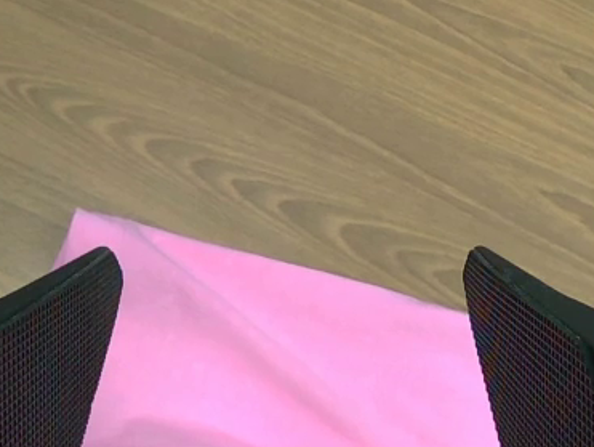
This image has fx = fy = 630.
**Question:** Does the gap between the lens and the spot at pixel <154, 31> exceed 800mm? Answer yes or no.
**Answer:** no

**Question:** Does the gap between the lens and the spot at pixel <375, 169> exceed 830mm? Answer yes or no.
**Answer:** no

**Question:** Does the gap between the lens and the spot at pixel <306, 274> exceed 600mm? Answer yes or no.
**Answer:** no

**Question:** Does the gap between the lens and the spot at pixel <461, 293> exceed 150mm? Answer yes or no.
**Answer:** yes

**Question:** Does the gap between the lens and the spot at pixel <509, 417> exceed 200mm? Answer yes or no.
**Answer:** no

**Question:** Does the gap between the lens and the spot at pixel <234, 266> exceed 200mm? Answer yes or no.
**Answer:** yes

